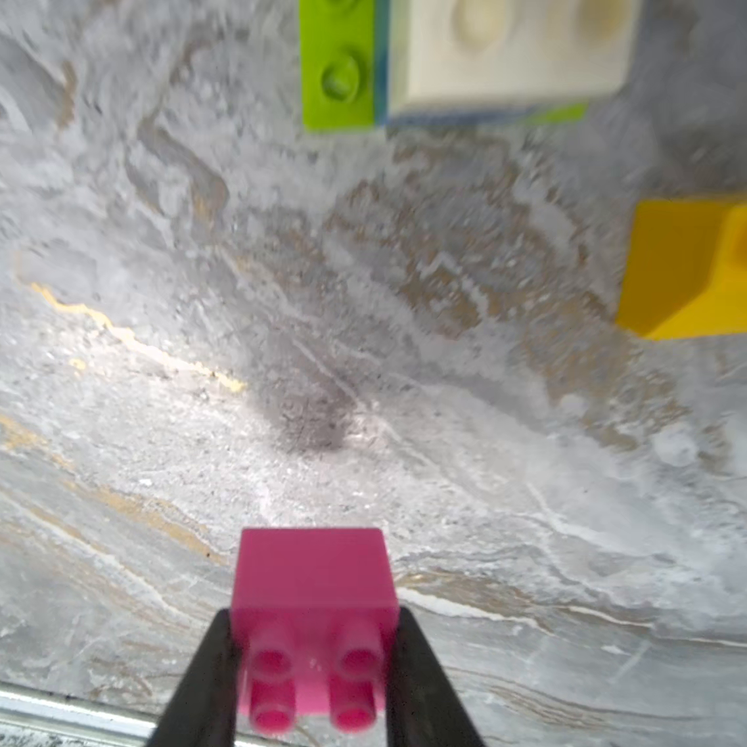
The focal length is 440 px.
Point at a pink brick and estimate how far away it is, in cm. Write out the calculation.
Position in the image: (312, 596)
Edge pixels: (232, 631), (394, 631)
Size in the image = 394 - 232 = 162 px
Physical size ≈ 3.0 cm
Distance from the camera = focal length * physical size / size in the image = 440 * 3.0 / 162 = 8.1 cm
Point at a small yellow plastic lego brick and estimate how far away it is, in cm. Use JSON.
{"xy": [732, 265], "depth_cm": 9.3}
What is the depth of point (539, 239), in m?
0.119
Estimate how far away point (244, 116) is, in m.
0.107
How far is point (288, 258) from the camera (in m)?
0.120
